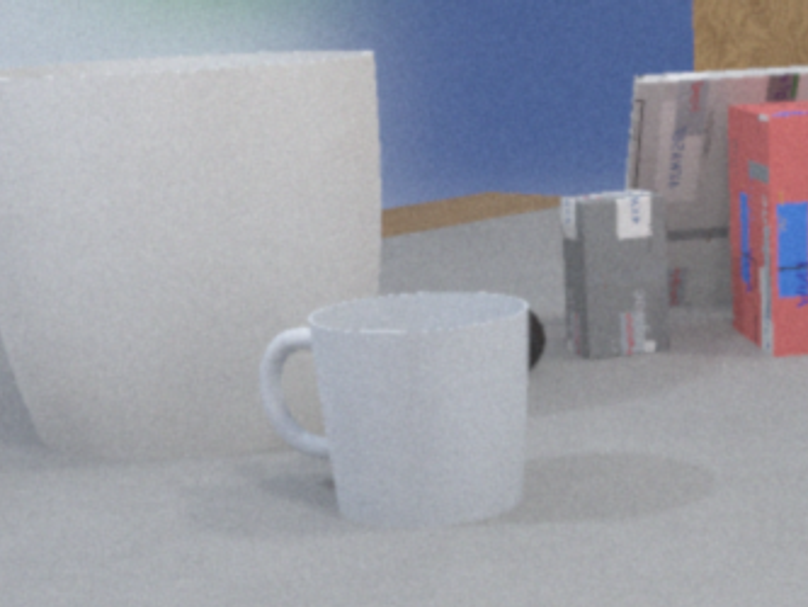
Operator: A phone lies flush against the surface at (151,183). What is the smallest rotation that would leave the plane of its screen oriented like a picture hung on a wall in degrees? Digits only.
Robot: 1
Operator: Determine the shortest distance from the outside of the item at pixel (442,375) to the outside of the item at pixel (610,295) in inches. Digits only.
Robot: 9.7
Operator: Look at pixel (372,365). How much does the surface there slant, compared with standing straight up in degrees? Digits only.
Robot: 3
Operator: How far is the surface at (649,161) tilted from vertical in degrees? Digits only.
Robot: 32
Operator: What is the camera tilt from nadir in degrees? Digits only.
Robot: 80
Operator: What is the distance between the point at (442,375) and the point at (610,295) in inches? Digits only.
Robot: 13.5
